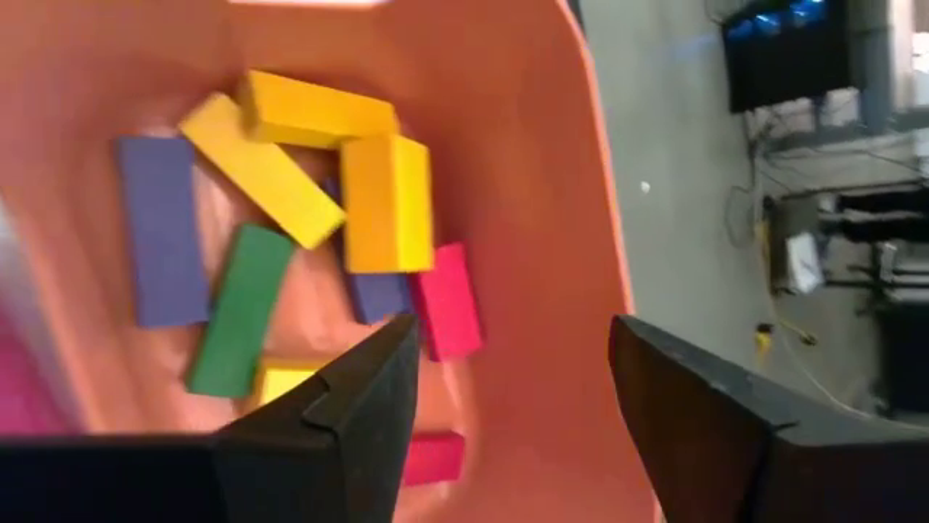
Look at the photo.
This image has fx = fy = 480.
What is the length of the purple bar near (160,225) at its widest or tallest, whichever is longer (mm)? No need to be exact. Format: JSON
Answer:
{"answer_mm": 76}
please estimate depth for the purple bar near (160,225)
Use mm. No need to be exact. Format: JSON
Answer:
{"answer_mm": 194}
